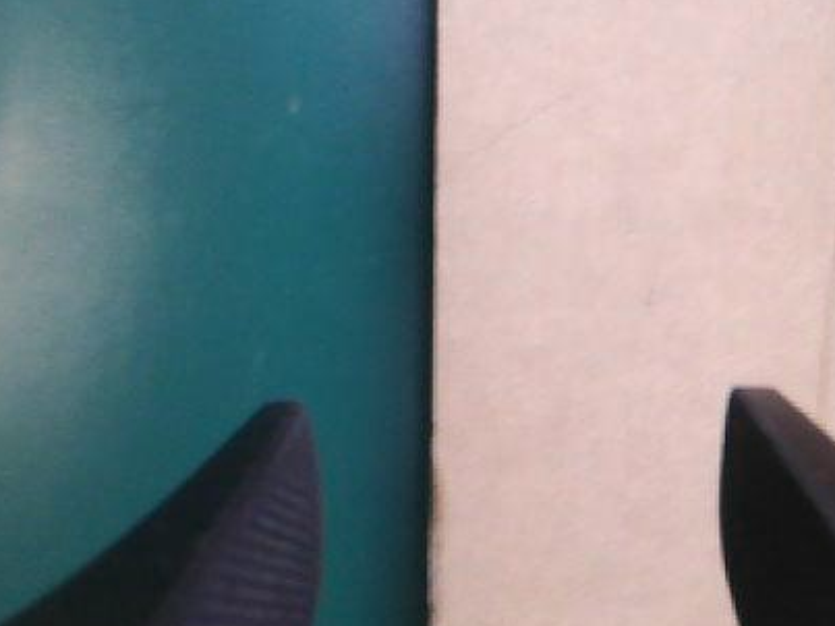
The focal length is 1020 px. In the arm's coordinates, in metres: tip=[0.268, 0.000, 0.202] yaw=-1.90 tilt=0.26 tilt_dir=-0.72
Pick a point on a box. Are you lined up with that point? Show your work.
Box: pixel (684, 65)
Spot straight below the gripper: (464, 272)
Gap right in the image ~ 0.055 m
Gap up in the image ~ 0.046 m
Image right, in the arm's axes = (cos(yaw), sin(yaw)) = (cos(-1.90), sin(-1.90)) = (-0.323, -0.946)
Image up, in the arm's axes = (-sin(yaw), cos(yaw)) = (0.946, -0.323)
Move = gap right * image right + gap up * image up = 0.055 * (-0.323, -0.946) + 0.046 * (0.946, -0.323) = (0.026, -0.067) m
Target = tip + move = (0.268, 0.000) + (0.026, -0.067) = (0.294, -0.067) m
Distance to move = sqrt(0.026**2 + (-0.067)**2) = 0.072 m
Lined up (within 0.02 m)? 0.072 >= 0.02, so no
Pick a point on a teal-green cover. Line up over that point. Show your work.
Teal-green cover: pixel (125, 65)
Spot straight below the gripper: (464, 272)
Gap right in the image ~ -0.073 m
Gap up in the image ~ 0.051 m
Image right, in the arm's axes = (cos(yaw), sin(yaw)) = (cos(-1.90), sin(-1.90)) = (-0.323, -0.946)
Image up, in the arm's axes = (-sin(yaw), cos(yaw)) = (0.946, -0.323)
Move = gap right * image right + gap up * image up = -0.073 * (-0.323, -0.946) + 0.051 * (0.946, -0.323) = (0.072, 0.053) m
Target = tip + move = (0.268, 0.000) + (0.072, 0.053) = (0.340, 0.053) m
Distance to move = sqrt(0.072**2 + 0.053**2) = 0.089 m
Already lined up (within 0.02 m)? 0.089 >= 0.02, so no
